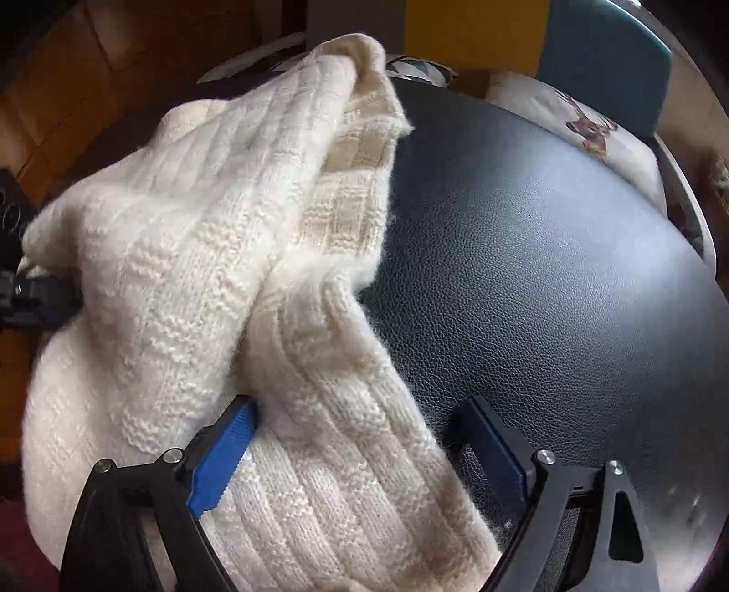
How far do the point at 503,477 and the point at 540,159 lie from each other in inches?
10.56

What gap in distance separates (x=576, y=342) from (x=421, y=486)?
0.406ft

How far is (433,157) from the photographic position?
0.19m

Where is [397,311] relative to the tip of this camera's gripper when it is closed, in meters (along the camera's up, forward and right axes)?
(0.041, 0.013, 0.020)

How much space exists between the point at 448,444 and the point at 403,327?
0.199 feet

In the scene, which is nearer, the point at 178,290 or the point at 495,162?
the point at 178,290

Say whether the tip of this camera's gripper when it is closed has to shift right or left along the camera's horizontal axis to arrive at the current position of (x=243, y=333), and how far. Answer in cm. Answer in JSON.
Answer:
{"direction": "left", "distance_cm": 4.8}

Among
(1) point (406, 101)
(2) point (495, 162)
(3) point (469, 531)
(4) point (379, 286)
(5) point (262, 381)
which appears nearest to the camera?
(3) point (469, 531)

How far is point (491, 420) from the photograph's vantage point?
89 mm

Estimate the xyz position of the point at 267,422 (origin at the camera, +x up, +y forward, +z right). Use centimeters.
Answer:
(-4.2, 10.6, -3.6)

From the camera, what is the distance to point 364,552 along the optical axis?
0.252 feet

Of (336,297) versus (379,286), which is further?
(379,286)

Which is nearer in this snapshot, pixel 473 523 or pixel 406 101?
pixel 473 523

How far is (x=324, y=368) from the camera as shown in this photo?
0.317ft

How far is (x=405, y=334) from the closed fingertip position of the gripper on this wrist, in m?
0.04

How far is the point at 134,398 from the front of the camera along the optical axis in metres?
0.09

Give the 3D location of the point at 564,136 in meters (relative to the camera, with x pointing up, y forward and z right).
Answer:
(0.368, 0.357, 0.417)

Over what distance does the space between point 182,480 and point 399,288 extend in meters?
0.13

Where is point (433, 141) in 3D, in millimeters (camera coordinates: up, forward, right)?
(151, 199, 66)

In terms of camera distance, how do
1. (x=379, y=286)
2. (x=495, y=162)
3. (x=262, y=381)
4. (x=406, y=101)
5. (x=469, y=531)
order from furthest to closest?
(x=406, y=101)
(x=495, y=162)
(x=379, y=286)
(x=262, y=381)
(x=469, y=531)

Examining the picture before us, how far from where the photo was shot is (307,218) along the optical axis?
0.462ft

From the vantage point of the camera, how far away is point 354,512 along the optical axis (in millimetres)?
86

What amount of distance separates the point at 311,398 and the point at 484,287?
4.34 inches

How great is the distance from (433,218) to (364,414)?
0.13 meters

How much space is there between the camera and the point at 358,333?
3.72 inches

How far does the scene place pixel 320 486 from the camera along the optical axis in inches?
3.62

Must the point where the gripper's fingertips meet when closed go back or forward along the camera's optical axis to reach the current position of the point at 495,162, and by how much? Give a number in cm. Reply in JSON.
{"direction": "forward", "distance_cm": 5.8}
